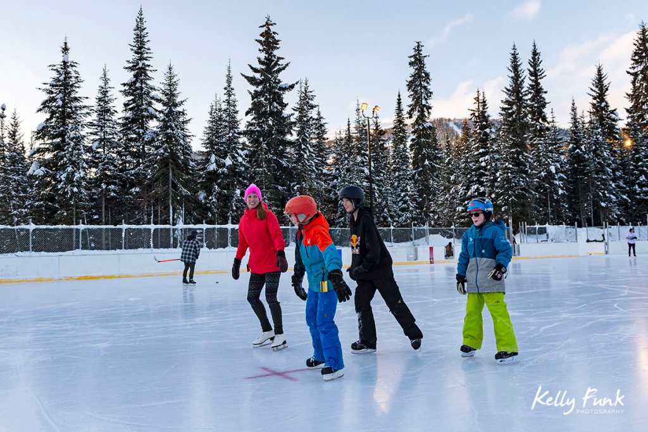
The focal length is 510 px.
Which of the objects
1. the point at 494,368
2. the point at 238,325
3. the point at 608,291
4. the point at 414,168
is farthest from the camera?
the point at 414,168

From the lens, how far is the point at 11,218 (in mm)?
39406

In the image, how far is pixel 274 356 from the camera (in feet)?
16.6

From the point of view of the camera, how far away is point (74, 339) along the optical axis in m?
6.32

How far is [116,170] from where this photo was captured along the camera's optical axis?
35.9 m

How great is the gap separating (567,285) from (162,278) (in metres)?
12.8

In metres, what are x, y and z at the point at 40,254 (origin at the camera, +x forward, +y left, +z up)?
(17.11, 9.56, -1.29)

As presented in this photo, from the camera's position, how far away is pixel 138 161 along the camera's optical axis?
35.2 m

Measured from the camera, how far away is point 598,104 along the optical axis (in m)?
56.6

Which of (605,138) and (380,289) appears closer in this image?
(380,289)

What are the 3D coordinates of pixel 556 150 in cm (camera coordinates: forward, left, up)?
(5022, -2304, 649)

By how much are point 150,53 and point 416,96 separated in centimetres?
2262

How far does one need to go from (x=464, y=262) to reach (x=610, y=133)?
59.5m

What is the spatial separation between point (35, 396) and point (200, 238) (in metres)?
17.4

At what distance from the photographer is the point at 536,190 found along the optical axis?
47.5 m

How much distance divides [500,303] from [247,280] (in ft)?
40.0

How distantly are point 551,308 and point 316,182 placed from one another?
31.2 meters

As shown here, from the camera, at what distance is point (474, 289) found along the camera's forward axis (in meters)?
4.62

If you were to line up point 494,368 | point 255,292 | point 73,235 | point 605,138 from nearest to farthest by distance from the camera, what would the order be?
point 494,368 < point 255,292 < point 73,235 < point 605,138

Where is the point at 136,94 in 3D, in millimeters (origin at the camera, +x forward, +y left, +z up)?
(34000, 12584, 8128)

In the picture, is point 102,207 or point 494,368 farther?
point 102,207

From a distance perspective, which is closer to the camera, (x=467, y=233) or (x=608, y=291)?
(x=467, y=233)

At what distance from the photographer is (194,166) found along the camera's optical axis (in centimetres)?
3666
